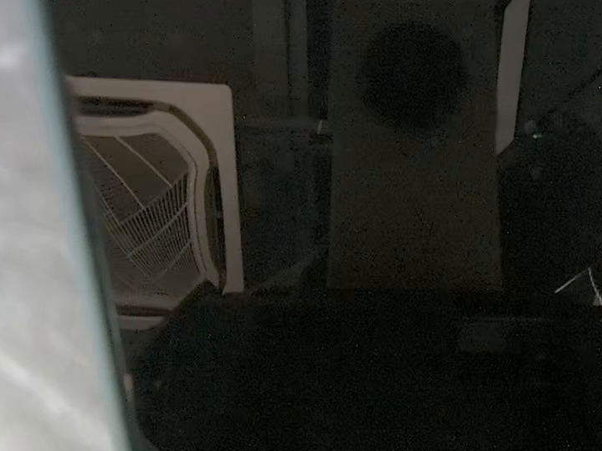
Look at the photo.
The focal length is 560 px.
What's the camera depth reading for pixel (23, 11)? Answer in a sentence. In this image, the depth of pixel (23, 11) is roughly 109 millimeters.
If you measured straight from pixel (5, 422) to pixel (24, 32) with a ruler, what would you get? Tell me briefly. From pixel (5, 422) to pixel (24, 32) it is 72 millimeters.
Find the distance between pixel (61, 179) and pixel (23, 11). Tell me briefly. The distance of pixel (61, 179) from pixel (23, 11) is about 26 millimeters.
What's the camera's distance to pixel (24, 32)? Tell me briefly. Looking through the camera, pixel (24, 32) is about 110 millimeters away.
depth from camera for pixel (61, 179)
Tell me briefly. The z-distance from the camera to pixel (61, 179) is 113 millimeters.
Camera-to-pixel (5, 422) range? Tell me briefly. The photo places pixel (5, 422) at a depth of 125 millimeters.
